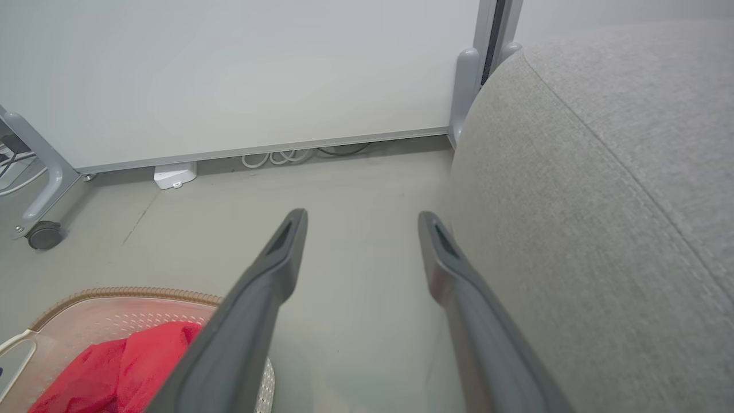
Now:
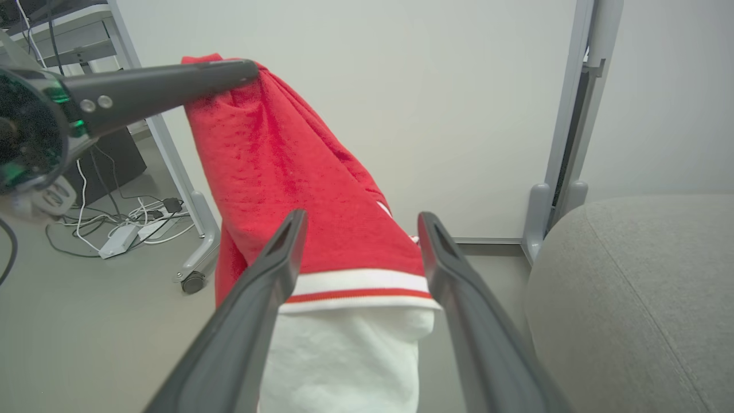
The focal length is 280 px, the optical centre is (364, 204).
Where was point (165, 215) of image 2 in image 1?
[10, 158]
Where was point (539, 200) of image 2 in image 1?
[467, 72]
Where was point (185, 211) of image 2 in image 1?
[37, 148]
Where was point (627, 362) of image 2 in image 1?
[593, 264]
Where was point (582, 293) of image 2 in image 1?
[519, 165]
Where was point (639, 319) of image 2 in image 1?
[615, 190]
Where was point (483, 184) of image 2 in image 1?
[398, 55]
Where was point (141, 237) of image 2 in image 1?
out of view
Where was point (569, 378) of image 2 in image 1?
[497, 287]
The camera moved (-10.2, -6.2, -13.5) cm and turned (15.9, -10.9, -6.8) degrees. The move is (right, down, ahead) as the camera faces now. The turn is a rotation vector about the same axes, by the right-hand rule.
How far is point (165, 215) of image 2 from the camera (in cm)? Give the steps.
In image 1: (10, 158)
Lens distortion: too large to triangulate
Depth by eye ≈ 121.9 cm
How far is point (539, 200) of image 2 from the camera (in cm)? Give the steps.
In image 1: (467, 72)
Lens distortion: small
Without the rotation = (467, 72) rotated by (-15.9, 10.9, 6.8) degrees = (532, 166)
Parallax in y = 166 - 200 = -34 px
Pixels from centre = 166 - 204 = -38 px
Depth = (focal length × move down - pixels from centre × move ahead) / parallax = (280 × (-6.2) - (-38) × (-13.5)) / (-34) = (-1736 - 513) / (-34) = -2249 / (-34) = 66.1 cm
